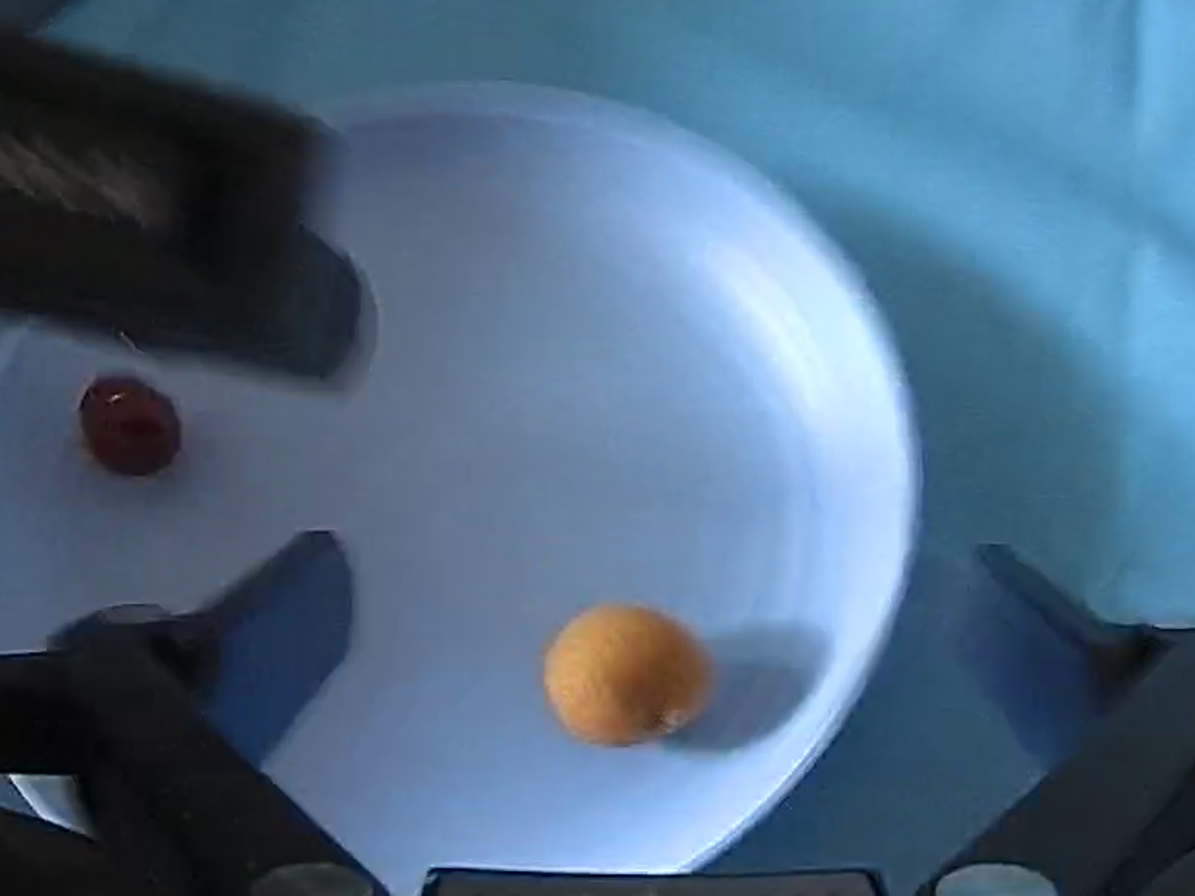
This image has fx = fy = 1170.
> For the small tan fruit at (629, 677) to reach the blue cloth at (1129, 101), which depth direction relative to the camera is needed: farther or closer?
farther
> To bring the small tan fruit at (629, 677) over to the blue cloth at (1129, 101), does the robot need to move it down or up in the image?
up
> is the small tan fruit at (629, 677) left or right of the blue cloth at (1129, 101) in this picture?
left
> So the gripper opens to 1 cm. Is the small tan fruit at (629, 677) too wide for it?
yes
